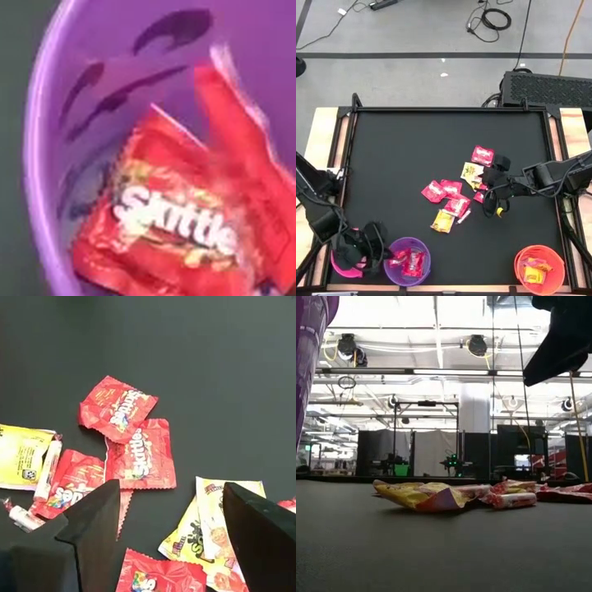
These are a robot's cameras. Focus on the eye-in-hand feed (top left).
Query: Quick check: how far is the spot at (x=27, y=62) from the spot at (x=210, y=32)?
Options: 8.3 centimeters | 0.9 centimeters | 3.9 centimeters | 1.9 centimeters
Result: 8.3 centimeters
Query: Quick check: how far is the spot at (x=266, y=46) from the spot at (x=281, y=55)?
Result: 0.6 centimeters
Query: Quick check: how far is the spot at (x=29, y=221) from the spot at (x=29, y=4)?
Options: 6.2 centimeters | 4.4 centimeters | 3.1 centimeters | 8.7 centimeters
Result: 8.7 centimeters
